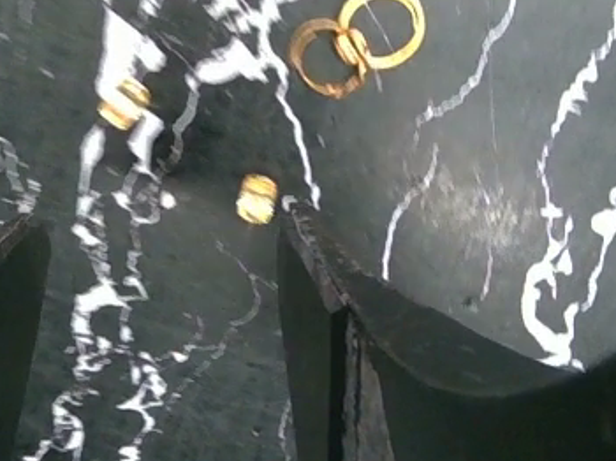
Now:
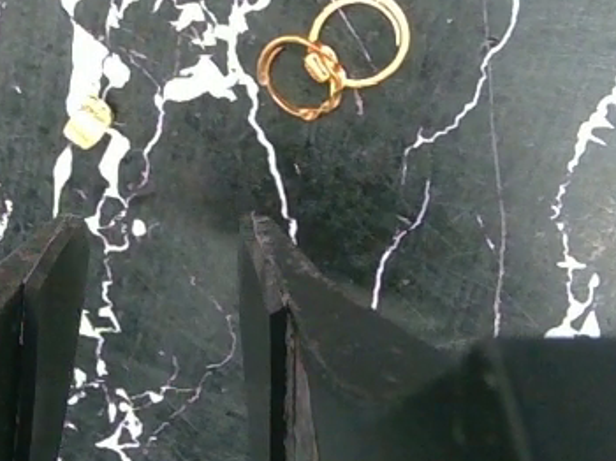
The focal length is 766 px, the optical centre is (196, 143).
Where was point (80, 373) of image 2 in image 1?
[104, 342]
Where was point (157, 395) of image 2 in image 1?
[181, 354]
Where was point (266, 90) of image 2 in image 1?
[296, 71]
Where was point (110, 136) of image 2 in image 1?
[143, 116]
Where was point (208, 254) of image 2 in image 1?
[235, 220]
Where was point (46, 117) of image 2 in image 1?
[77, 99]
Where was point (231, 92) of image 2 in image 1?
[262, 73]
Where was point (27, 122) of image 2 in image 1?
[57, 104]
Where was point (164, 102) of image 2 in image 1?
[198, 84]
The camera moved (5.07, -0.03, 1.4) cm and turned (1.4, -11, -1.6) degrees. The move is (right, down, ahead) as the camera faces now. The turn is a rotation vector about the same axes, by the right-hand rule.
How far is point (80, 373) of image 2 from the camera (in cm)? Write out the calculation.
Same point in image 1: (104, 342)
Lens distortion: small
Corrected for the turn = (104, 342) rotated by (-1.4, 11, 1.6) degrees = (246, 360)
Shift in x = 246 - 80 = 166 px
Pixels from centre = 246 - 196 = 50 px
Depth = (focal length × move right - pixels from centre × move ahead) / shift = (766 × 5.07 - 50 × 1.4) / 166 = (3883.62 - 70) / 166 = 3813.62 / 166 = 23.0 cm
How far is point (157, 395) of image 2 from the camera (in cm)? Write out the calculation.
Same point in image 1: (181, 354)
Lens distortion: small
Corrected for the turn = (181, 354) rotated by (-1.4, 11, 1.6) degrees = (323, 379)
Shift in x = 323 - 157 = 166 px
Pixels from centre = 323 - 196 = 127 px
Depth = (focal length × move right - pixels from centre × move ahead) / shift = (766 × 5.07 - 127 × 1.4) / 166 = (3883.62 - 177.8) / 166 = 3705.82 / 166 = 22.3 cm
